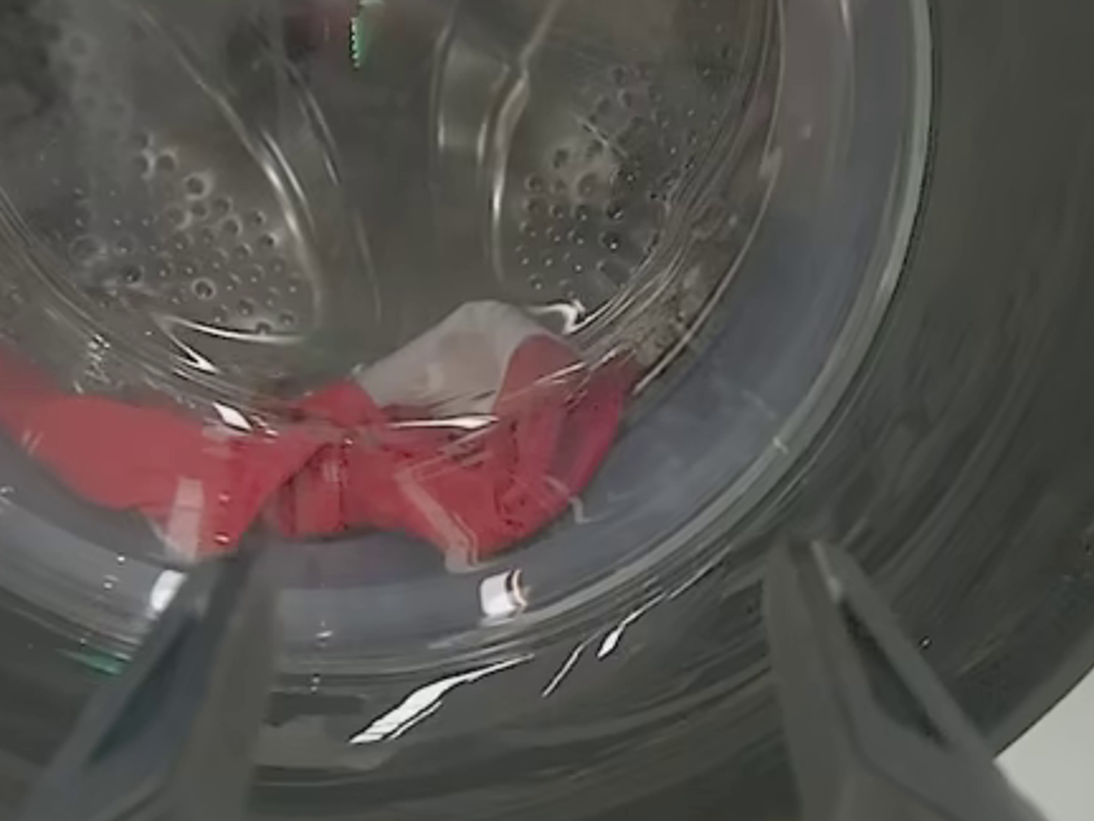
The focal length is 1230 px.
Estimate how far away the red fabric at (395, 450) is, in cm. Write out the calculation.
True size ≈ 18.5 cm
Endpoints: (34, 454), (606, 448)
Size in the image = √((606 − 34)² + (454 − 448)²) = 572 px
Depth = focal length × true size ÷ size in the image = 1230 × 18.5 ÷ 572 = 39.8 cm
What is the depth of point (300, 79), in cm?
35.5
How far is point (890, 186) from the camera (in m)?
0.324
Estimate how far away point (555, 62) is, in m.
0.353
